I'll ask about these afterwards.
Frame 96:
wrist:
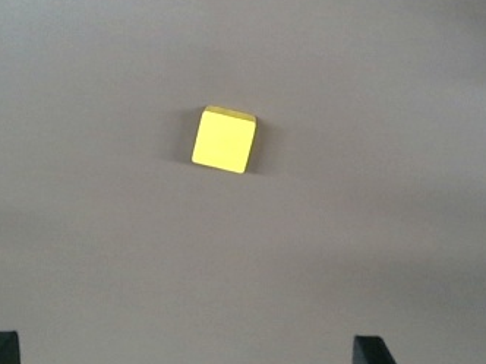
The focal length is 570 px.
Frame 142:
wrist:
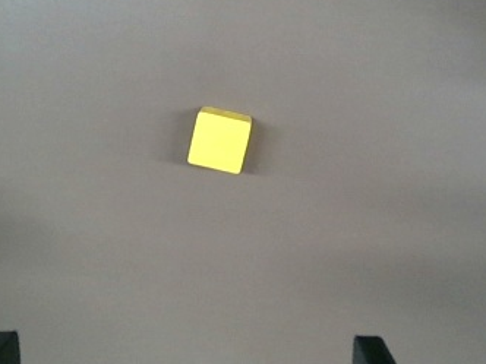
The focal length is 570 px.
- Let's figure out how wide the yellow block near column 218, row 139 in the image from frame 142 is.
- Approximately 5.2 cm.
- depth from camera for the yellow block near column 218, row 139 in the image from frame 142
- 51.8 cm, roughly.
